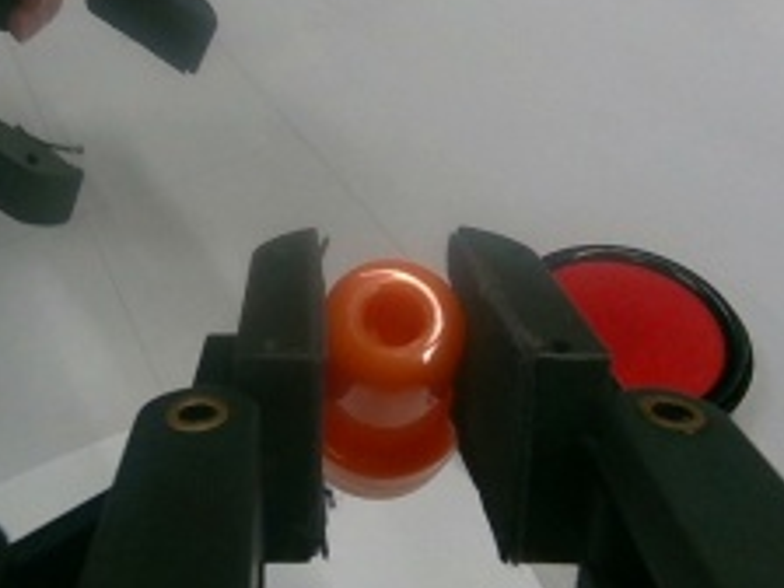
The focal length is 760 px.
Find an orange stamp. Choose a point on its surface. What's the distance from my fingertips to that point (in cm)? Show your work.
Where the fingertips would meet: at (380, 295), depth ~ 11.2 cm
Orange stamp: at (386, 372), depth ~ 9.2 cm
Forward = object depth - fingertip depth = 9.2 - 11.2 = -2.0 cm
Right of the fingertips ~ -0.1 cm
Down from the fingertips ~ 0.8 cm
Straight-line distance = sqrt(forward**2 + right**2 + down**2) = sqrt((-2.0)**2 + (-0.1)**2 + 0.8**2) = 2.2 cm
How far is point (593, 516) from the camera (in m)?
0.075
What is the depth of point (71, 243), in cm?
27.8
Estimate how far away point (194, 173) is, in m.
0.304
